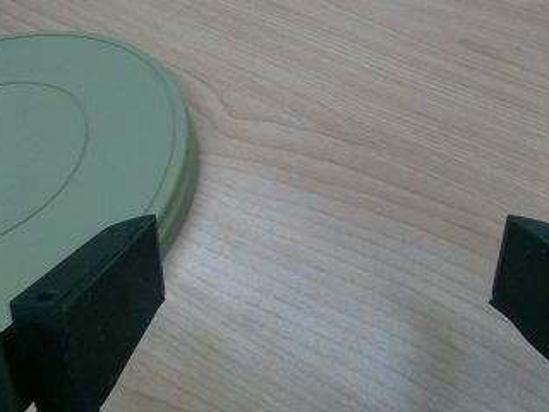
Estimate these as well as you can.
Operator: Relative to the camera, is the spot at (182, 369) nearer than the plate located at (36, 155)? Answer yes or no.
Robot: yes
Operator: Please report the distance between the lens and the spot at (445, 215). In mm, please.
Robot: approximately 140 millimetres
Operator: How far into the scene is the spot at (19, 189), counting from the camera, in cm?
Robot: approximately 14.3 centimetres
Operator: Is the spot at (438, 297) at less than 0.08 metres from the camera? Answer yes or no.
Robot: no
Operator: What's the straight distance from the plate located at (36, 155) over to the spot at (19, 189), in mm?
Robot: approximately 16 millimetres
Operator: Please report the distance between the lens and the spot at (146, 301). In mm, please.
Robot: approximately 82 millimetres
